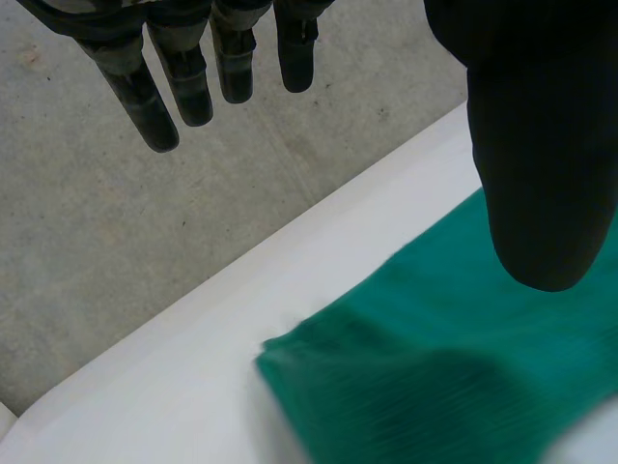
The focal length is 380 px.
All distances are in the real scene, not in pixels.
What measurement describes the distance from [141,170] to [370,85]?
43.5cm

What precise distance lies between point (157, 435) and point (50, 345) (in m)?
0.38

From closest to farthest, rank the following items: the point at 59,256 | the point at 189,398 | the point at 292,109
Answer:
the point at 189,398, the point at 59,256, the point at 292,109

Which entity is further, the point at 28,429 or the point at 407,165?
the point at 407,165

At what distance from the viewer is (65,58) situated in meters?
0.54

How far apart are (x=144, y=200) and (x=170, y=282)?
0.456 ft

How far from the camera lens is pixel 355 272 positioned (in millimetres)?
398

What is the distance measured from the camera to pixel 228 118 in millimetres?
627

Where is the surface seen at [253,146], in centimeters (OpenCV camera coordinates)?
(-9.6, -15.1, 64.6)

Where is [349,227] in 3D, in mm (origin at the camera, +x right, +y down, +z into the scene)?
(53, -10, 518)

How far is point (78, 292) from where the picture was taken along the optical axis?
1.893ft

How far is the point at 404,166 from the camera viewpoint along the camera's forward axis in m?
0.62

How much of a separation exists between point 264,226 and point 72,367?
0.37m

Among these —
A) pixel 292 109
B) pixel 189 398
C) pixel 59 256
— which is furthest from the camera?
pixel 292 109

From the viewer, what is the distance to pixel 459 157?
528mm

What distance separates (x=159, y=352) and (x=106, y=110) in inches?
14.39

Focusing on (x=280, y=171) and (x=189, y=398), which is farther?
(x=280, y=171)

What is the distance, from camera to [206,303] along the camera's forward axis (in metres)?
0.54

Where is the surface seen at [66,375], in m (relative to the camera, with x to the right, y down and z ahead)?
(-0.377, 0.217, 0.580)

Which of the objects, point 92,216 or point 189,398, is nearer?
point 189,398

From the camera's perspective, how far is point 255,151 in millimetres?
648

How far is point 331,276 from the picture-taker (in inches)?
16.52

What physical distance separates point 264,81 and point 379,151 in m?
0.25
